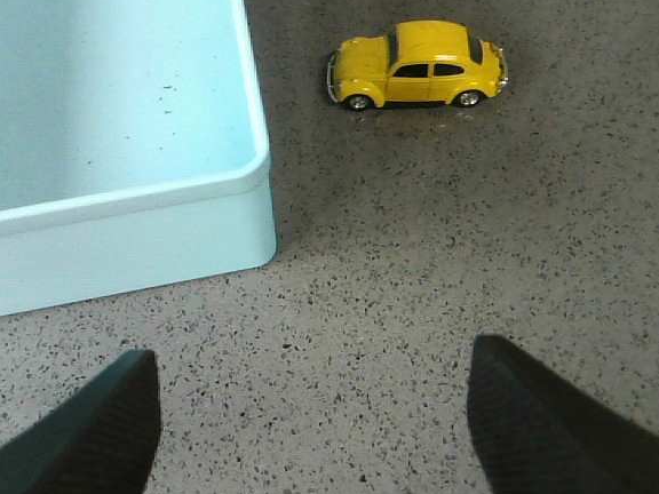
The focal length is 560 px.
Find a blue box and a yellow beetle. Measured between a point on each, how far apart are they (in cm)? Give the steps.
Blue box: pixel (116, 151), depth ~ 35.1 cm
Yellow beetle: pixel (426, 61), depth ~ 33.2 cm
Offset across the image ~ 19.7 cm
Depth offset = 35.1 - 33.2 = 1.9 cm
Distance = sqrt(offset across the image**2 + depth offset**2) = sqrt(19.7**2 + 1.9**2) = 19.8 cm
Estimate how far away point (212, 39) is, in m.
0.396
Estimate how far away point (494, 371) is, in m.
0.100
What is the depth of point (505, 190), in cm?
32.8
